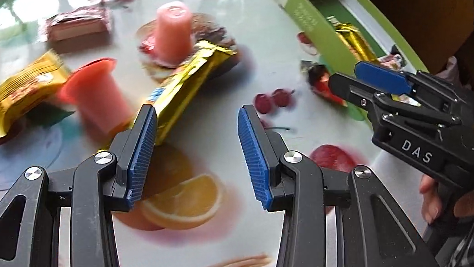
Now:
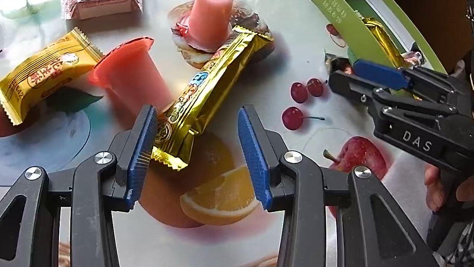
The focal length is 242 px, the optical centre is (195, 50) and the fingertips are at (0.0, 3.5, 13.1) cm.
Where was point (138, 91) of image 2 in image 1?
[100, 107]
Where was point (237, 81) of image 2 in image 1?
[196, 95]
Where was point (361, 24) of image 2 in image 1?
[332, 31]
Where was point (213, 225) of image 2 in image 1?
[172, 229]
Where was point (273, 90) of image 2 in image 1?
[237, 101]
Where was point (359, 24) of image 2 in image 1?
[330, 32]
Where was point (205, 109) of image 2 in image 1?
[160, 122]
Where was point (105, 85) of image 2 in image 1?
[74, 102]
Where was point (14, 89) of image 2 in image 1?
out of view
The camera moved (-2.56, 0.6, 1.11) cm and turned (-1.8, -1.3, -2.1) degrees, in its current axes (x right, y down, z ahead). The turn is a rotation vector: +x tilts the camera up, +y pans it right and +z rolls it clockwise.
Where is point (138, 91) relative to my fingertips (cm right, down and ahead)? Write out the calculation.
Same point in image 1: (100, 107)
Lens distortion: too large to triangulate
Depth ≈ 13.2 cm
Right of the camera = (x - centre x) * depth / focal length = (138 - 195) * 13.2 / 242 = -3.1 cm
Down from the camera = (y - centre y) * depth / focal length = (91 - 50) * 13.2 / 242 = 2.2 cm
From the fingertips = (right, down, depth) - fingertips = (-3.1, 2.2, 13.2) - (0.0, 3.5, 13.1) = (-3.1, -1.3, 0.1) cm
Between the fingers? maybe
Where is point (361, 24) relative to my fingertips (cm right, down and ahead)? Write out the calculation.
Same point in image 1: (332, 31)
Lens distortion: too large to triangulate
Depth ≈ 21.1 cm
Right of the camera ≈ 17.7 cm
Down from the camera ≈ -2.7 cm
From the fingertips = (right, down, depth) - fingertips = (17.7, -2.7, 21.1) - (0.0, 3.5, 13.1) = (17.7, -6.2, 8.0) cm
Between the fingers? no
